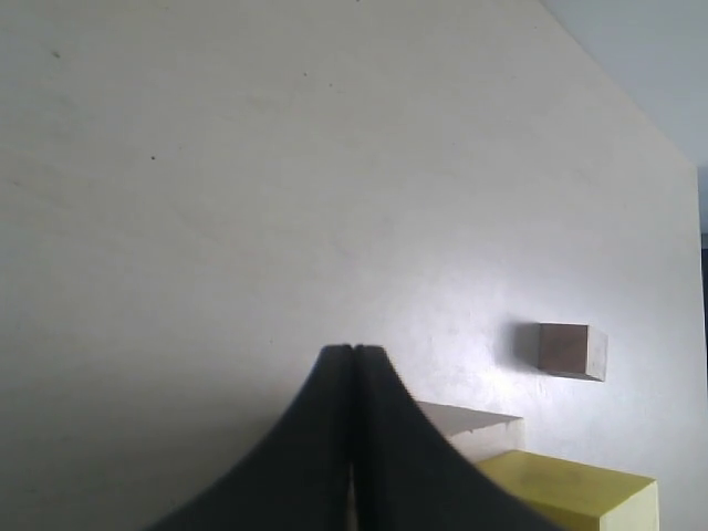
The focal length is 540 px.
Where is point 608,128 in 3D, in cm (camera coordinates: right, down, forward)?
(29.3, -12.7, 62.5)

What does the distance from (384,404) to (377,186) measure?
241 millimetres

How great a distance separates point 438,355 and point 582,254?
0.856ft

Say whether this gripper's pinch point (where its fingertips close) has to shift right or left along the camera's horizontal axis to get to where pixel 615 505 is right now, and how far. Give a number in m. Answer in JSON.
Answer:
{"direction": "right", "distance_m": 0.086}

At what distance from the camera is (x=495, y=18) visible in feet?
1.473

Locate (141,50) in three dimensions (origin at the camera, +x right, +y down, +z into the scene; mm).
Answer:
(-85, -77, 222)

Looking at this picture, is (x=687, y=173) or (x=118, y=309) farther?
(x=687, y=173)

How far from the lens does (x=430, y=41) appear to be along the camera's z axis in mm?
377

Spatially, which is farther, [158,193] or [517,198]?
[517,198]

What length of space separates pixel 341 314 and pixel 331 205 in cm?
5.9

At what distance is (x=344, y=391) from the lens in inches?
3.71

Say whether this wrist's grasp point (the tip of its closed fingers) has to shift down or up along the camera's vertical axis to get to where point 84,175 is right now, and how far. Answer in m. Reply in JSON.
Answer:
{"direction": "up", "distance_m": 0.056}

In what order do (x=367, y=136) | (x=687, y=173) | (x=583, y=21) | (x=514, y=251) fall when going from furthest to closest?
(x=687, y=173)
(x=583, y=21)
(x=514, y=251)
(x=367, y=136)

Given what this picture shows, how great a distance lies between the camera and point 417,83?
1.188 feet

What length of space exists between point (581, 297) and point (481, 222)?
0.615ft

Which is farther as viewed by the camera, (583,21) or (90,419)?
(583,21)

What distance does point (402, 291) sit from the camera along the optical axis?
33.2cm

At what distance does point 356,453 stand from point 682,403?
812 millimetres

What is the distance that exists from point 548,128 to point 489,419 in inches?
13.17

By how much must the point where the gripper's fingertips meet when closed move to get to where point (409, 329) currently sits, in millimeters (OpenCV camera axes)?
(34, 22, 214)

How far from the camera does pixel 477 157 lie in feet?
1.346

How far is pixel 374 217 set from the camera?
0.319 m

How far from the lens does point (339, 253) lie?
29.5 cm

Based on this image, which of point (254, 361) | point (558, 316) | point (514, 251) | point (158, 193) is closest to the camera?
point (158, 193)

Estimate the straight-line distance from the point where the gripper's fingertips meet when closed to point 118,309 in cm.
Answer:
12.5

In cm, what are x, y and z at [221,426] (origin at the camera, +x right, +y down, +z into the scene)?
(-5.6, 8.0, 23.5)

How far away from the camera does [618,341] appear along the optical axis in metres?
0.592
